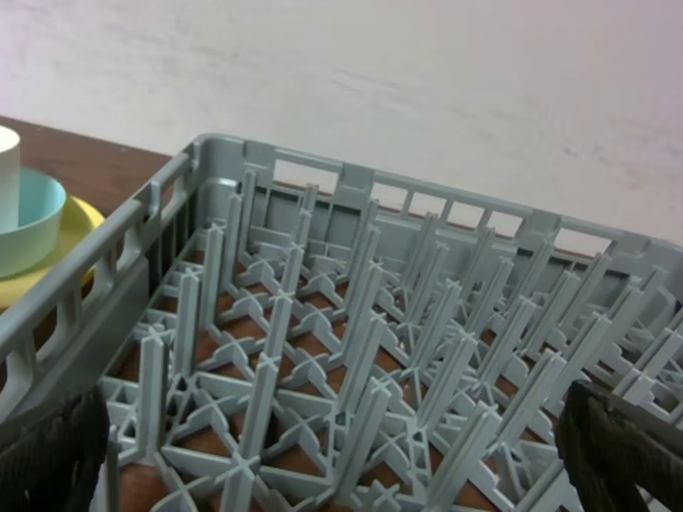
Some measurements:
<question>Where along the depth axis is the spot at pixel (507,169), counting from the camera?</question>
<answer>Roughly 23.4 in from the viewpoint.</answer>
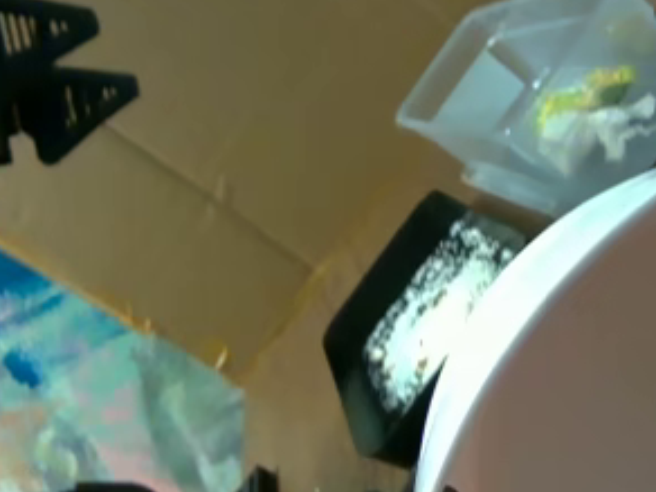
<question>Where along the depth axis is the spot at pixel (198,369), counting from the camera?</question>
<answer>Roughly 43.6 in from the viewpoint.</answer>
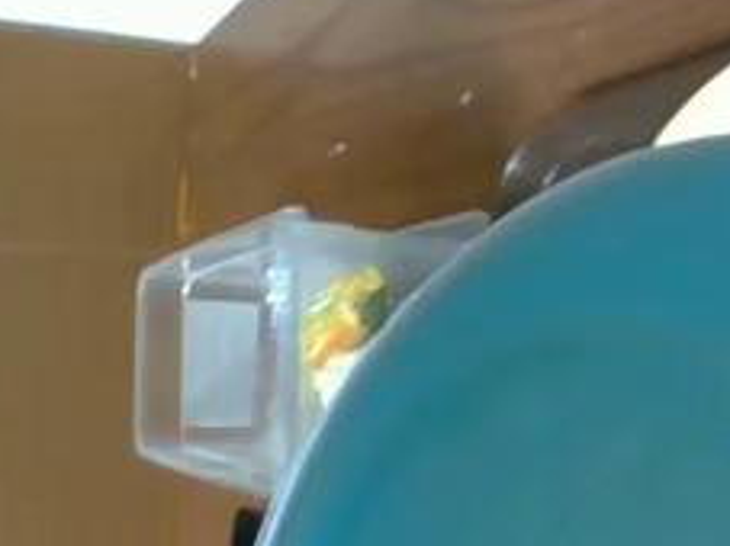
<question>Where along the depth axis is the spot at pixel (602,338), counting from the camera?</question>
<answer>Roughly 5.2 in from the viewpoint.</answer>
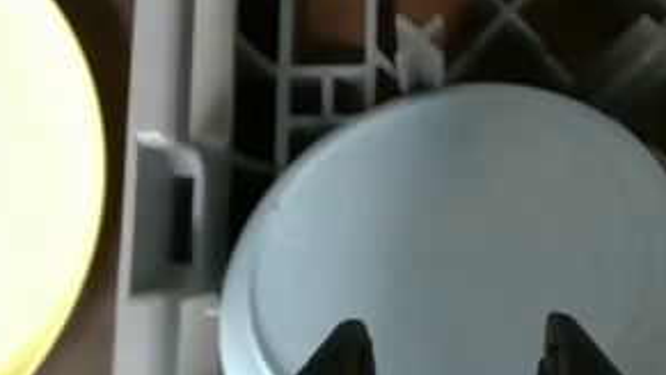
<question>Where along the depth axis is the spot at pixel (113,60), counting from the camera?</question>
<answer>Roughly 10.3 in from the viewpoint.</answer>
